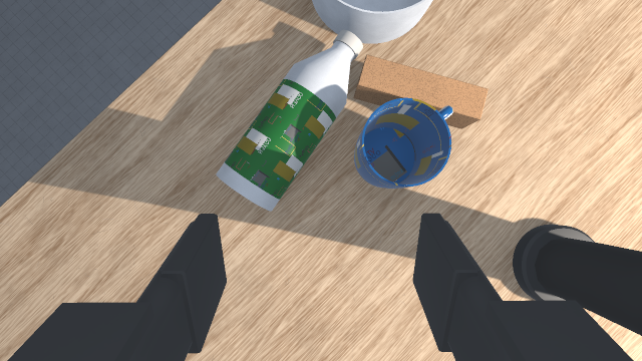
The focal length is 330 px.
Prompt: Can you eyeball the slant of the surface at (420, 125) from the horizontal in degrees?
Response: 89

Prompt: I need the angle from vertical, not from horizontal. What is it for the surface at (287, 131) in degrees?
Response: 78

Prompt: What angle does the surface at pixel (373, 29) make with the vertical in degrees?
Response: 2

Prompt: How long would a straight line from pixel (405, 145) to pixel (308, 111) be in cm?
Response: 13

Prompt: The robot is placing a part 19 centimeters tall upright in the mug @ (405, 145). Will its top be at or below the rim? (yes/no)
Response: No.

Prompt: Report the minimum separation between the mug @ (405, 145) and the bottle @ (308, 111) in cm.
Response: 3

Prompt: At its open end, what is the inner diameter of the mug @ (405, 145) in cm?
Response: 7

